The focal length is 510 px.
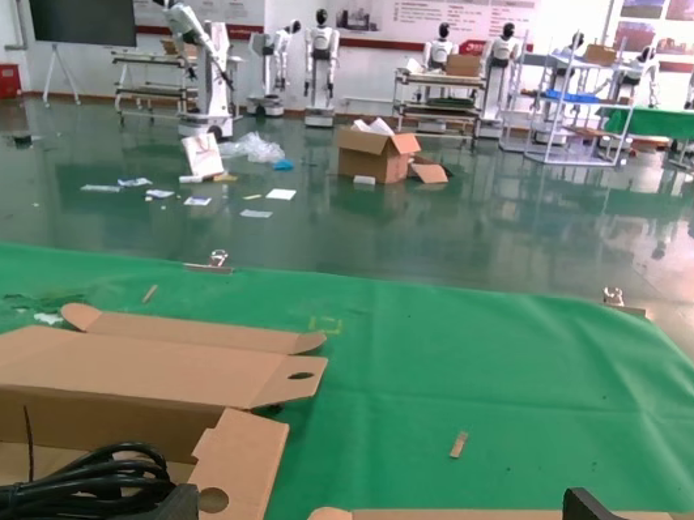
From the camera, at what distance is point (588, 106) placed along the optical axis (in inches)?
210.06

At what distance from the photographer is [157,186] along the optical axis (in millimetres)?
3776

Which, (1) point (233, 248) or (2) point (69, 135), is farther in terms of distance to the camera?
(2) point (69, 135)

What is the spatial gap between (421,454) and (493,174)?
440.9 centimetres

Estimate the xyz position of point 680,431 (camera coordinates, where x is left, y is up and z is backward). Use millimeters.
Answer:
(-319, -164, -476)

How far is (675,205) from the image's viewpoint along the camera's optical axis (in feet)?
13.482

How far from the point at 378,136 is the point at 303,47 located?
264.6cm

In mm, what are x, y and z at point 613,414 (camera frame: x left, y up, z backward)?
(-263, -153, -494)

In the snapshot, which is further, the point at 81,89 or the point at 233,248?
the point at 81,89

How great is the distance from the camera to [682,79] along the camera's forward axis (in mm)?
5182

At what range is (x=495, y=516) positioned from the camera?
370 mm

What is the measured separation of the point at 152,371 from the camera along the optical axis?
45.6cm

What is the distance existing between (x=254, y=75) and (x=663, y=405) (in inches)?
250.07

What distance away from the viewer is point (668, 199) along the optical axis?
4.231 m

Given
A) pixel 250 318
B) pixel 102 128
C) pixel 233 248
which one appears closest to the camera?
pixel 250 318

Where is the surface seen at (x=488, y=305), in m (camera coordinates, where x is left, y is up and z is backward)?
(-0.194, -0.063, -0.703)

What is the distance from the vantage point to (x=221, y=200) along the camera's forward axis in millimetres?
3607

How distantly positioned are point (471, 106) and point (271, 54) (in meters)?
2.396

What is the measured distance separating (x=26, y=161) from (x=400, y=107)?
3.680 metres

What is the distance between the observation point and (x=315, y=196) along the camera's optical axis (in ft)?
12.651

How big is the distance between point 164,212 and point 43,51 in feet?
14.460

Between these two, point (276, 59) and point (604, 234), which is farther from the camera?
point (276, 59)

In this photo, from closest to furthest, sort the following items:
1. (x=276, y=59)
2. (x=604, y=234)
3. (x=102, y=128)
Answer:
(x=604, y=234), (x=102, y=128), (x=276, y=59)
